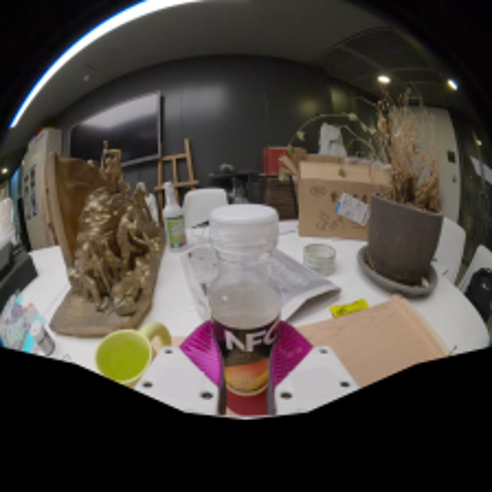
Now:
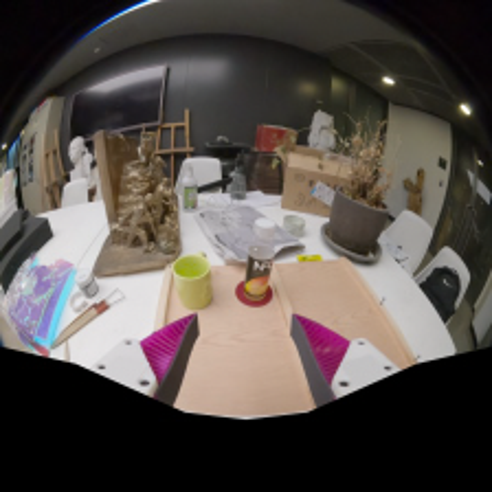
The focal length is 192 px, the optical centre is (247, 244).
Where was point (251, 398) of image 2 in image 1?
out of view
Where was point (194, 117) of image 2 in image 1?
[195, 148]
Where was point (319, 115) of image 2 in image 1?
[325, 128]
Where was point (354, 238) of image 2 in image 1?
[409, 263]
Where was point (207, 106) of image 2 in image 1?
[207, 134]
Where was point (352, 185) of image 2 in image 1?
[394, 184]
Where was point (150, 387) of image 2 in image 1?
on the gripper
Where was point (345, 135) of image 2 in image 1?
[355, 148]
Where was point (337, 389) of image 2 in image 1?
on the gripper
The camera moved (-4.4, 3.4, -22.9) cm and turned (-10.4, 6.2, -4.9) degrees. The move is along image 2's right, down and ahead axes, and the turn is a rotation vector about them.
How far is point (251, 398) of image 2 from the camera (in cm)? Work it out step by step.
In image 1: out of view, so can't triangulate
Estimated depth ≈ 24.1 cm
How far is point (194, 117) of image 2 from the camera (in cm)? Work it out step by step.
In image 1: (195, 148)
Lens distortion: too large to triangulate
Estimated depth ≈ 186.7 cm
